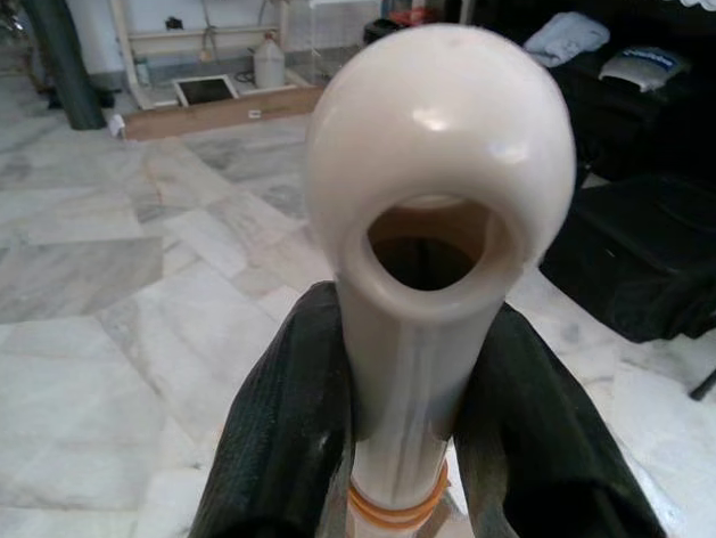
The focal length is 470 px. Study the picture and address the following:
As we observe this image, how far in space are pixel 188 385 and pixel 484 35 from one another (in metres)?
1.01

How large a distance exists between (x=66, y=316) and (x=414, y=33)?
1.23 meters

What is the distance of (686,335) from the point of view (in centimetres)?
117.9

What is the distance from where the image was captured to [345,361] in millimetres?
69

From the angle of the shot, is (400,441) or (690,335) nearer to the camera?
(400,441)

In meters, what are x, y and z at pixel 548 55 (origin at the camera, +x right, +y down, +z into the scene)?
(0.581, -0.654, 1.405)

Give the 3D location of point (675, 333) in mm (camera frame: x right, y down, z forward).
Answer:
(793, 161, 1144)

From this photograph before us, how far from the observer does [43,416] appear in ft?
2.93

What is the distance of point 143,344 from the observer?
1.03 meters

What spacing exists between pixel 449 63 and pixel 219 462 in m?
0.06

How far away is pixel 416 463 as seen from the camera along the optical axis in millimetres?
87

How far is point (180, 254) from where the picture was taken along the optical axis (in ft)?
4.14

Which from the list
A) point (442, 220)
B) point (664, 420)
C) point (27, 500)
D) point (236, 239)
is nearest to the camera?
point (442, 220)

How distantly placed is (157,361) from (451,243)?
1053mm

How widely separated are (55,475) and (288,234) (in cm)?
78.8

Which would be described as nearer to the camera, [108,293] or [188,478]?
[188,478]

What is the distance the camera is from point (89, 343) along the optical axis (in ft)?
3.34

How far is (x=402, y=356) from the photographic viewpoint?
63 mm

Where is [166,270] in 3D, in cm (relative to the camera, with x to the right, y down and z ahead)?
(-50.0, 0.5, 120.9)

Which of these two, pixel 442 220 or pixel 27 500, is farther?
pixel 27 500

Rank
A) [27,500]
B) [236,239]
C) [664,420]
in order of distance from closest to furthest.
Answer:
[27,500]
[664,420]
[236,239]

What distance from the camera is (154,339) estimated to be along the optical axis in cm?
104.2

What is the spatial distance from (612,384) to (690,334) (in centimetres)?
32.4
